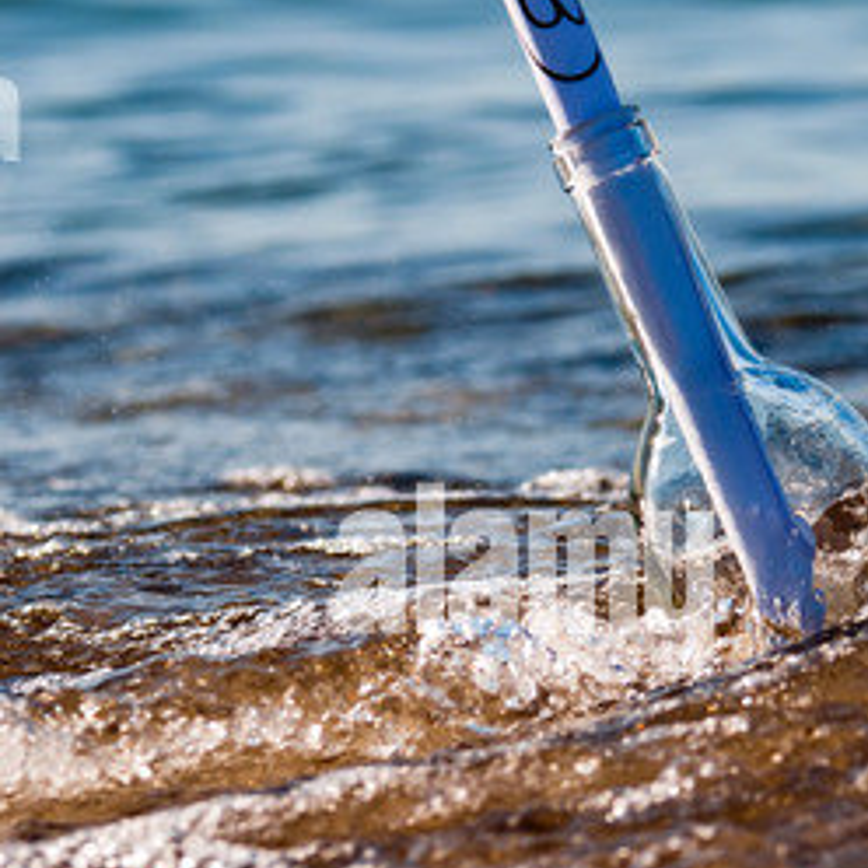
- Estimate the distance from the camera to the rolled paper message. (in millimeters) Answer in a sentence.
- The rolled paper message sits 1034 mm from the camera.
